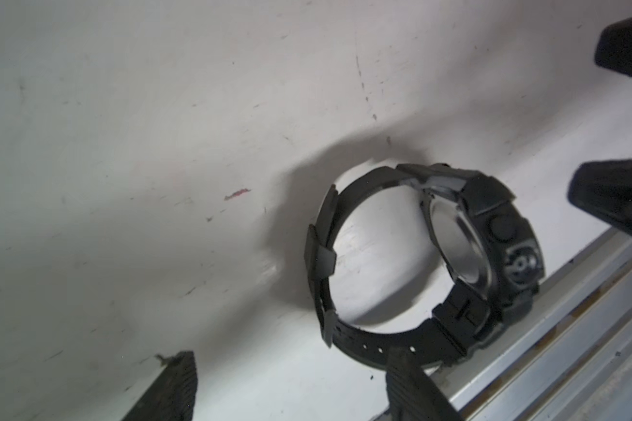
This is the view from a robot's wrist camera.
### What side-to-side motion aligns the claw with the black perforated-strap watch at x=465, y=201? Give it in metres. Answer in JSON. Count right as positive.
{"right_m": 0.057}

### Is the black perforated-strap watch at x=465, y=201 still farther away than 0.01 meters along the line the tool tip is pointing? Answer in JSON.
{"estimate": true}

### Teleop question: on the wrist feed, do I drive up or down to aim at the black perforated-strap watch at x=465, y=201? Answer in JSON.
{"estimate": "up"}

